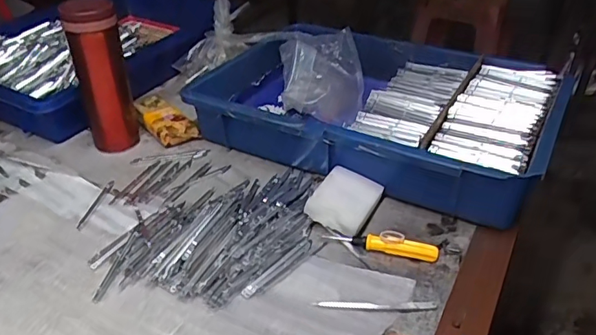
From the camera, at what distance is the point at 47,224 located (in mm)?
528

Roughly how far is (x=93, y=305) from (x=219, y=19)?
0.468 meters

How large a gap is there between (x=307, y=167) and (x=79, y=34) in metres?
0.292

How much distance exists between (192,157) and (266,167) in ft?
0.312

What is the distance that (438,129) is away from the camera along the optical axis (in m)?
0.542

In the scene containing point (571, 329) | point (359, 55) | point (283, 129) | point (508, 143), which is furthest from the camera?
point (571, 329)

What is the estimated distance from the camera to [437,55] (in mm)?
658

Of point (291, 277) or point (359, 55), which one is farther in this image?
point (359, 55)

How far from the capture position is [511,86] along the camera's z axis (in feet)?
1.888

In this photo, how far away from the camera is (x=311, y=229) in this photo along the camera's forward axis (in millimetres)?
511

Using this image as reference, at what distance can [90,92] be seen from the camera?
0.598 m

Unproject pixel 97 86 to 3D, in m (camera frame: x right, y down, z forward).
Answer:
(-0.239, -0.096, 0.594)

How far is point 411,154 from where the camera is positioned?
0.488m

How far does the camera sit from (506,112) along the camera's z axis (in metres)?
0.533

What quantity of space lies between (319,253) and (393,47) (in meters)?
0.335

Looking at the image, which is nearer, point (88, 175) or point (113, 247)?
point (113, 247)

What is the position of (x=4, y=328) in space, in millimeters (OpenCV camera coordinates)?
(-249, 137, 424)

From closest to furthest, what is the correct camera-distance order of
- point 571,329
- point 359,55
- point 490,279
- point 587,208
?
point 490,279 → point 359,55 → point 571,329 → point 587,208

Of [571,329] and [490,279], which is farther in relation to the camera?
[571,329]

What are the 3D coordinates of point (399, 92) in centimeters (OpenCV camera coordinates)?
(12.7, -9.5, 62.8)

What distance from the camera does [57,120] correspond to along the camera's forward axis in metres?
0.621

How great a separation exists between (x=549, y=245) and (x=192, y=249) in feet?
3.270

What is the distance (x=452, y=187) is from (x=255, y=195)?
0.213 meters
